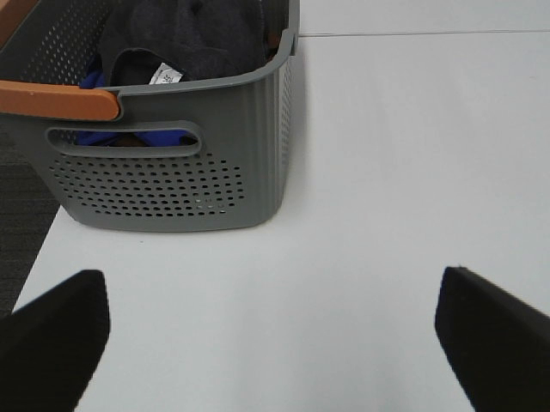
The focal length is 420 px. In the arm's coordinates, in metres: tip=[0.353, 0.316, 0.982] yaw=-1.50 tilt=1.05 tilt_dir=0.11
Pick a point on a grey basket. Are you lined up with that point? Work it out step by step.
Grey basket: pixel (172, 172)
Going straight down, the gripper lands: below the image
Error right in the image ≈ -0.092 m
Error up in the image ≈ 0.189 m
Image right, in the arm's axes = (cos(yaw), sin(yaw)) = (cos(-1.50), sin(-1.50)) = (0.071, -0.997)
Image up, in the arm's axes = (-sin(yaw), cos(yaw)) = (0.997, 0.071)
Move = error right × image right + error up × image up = -0.092 × (0.071, -0.997) + 0.189 × (0.997, 0.071) = (0.182, 0.105) m
New position = tip + move = (0.353, 0.316) + (0.182, 0.105) = (0.535, 0.421) m
Length of the move = √(0.182² + 0.105²) = 0.210 m
Lined up (within 0.02 m)? 0.210 ≥ 0.02, so no
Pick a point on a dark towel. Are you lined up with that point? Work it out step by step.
Dark towel: pixel (184, 39)
Going straight down, the gripper lands: below the image
Error right in the image ≈ -0.111 m
Error up in the image ≈ 0.404 m
Image right, in the arm's axes = (cos(yaw), sin(yaw)) = (cos(-1.50), sin(-1.50)) = (0.071, -0.997)
Image up, in the arm's axes = (-sin(yaw), cos(yaw)) = (0.997, 0.071)
Move = error right × image right + error up × image up = -0.111 × (0.071, -0.997) + 0.404 × (0.997, 0.071) = (0.395, 0.139) m
New position = tip + move = (0.353, 0.316) + (0.395, 0.139) = (0.748, 0.455) m
Length of the move = √(0.395² + 0.139²) = 0.419 m
Lined up (within 0.02 m)? 0.419 ≥ 0.02, so no
